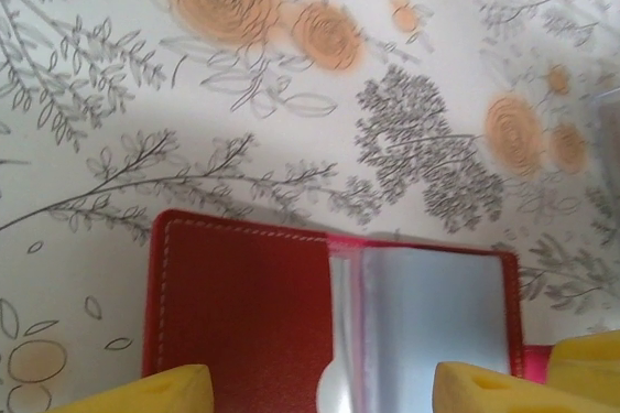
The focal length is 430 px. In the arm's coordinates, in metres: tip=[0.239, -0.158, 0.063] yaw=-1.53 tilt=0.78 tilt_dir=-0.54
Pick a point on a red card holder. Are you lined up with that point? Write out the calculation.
Red card holder: pixel (239, 290)
Going straight down, the gripper lands at: (260, 362)
Gap right in the picture ≈ -0.007 m
Gap up in the picture ≈ 0.021 m
Picture right, in the arm's axes = (cos(yaw), sin(yaw)) = (cos(-1.53), sin(-1.53)) = (0.041, -0.999)
Picture up, in the arm's axes = (-sin(yaw), cos(yaw)) = (0.999, 0.041)
Move = gap right · picture right + gap up · picture up = -0.007 · (0.041, -0.999) + 0.021 · (0.999, 0.041) = (0.021, 0.008) m
Target = tip + move = (0.239, -0.158) + (0.021, 0.008) = (0.260, -0.150) m
Length of the move = √(0.021² + 0.008²) = 0.022 m
Lined up (within 0.02 m)? 0.022 ≥ 0.02, so no
